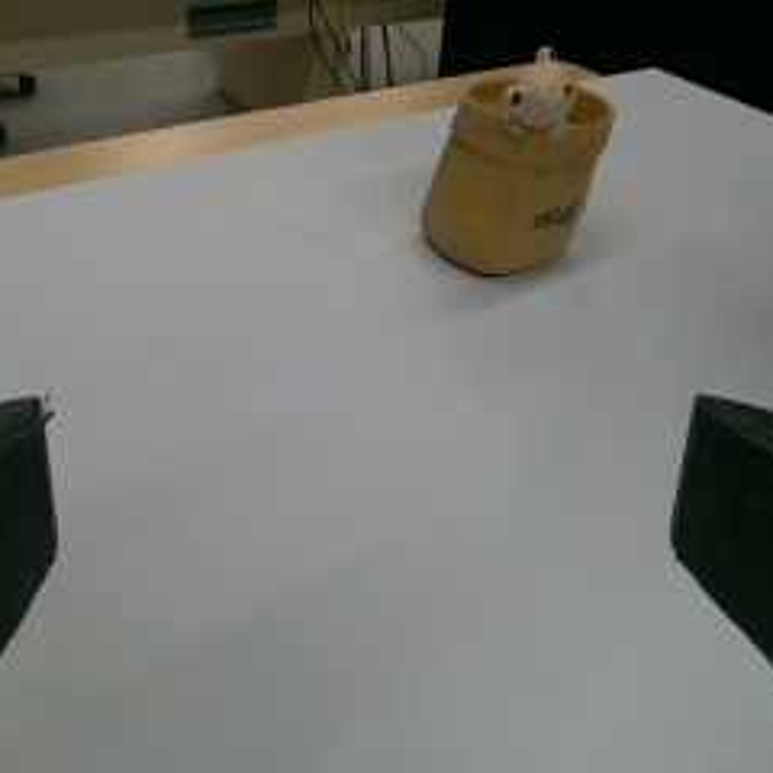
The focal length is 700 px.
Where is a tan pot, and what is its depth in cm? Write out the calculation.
Pixel: (504, 201)
Opposite edges: (446, 150), (586, 199)
Size in the image = √((586 − 446)² + (199 − 150)²) = 148 px
Real size ≈ 7.3 cm
Depth = focal length × real size ÷ size in the image = 700 × 7.3 ÷ 148 = 34.5 cm
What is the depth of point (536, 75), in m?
0.30
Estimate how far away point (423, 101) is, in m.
0.59
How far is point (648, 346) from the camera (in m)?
0.32
